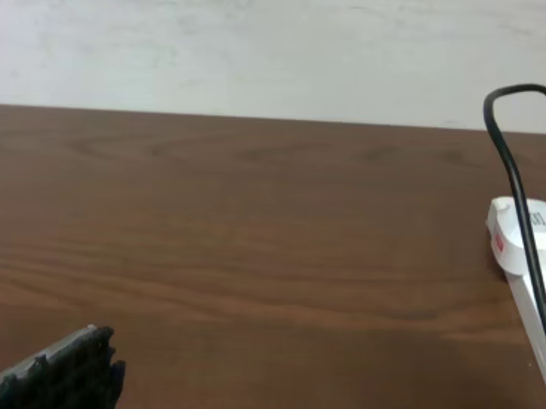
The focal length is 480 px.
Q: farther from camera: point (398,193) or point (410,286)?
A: point (398,193)
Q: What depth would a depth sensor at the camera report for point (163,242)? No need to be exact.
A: 408 millimetres
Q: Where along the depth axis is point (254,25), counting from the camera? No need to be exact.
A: 567 millimetres
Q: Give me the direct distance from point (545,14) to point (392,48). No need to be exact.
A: 173 millimetres
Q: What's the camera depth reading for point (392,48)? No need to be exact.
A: 549 millimetres
